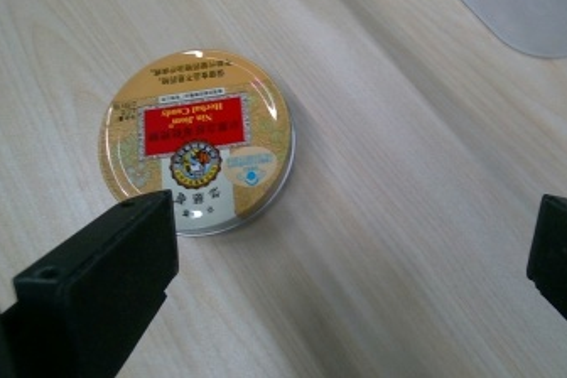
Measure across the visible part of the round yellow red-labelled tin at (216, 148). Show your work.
True size ≈ 7.2 cm
Opposite edges: (116, 93), (282, 185)
Size in the image = √((282 − 116)² + (185 − 93)²) = 190 px
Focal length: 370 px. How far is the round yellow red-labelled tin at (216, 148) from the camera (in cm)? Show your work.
Distance from the camera = focal length × true size / size in the image = 370 × 7.2 / 190 = 14.0 cm
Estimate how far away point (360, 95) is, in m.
0.160
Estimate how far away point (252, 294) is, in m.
0.140
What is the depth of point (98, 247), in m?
0.061
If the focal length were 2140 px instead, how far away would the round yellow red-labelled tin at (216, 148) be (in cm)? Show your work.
Distance from the camera = focal length × true size / size in the image = 2140 × 7.2 / 190 = 81.1 cm
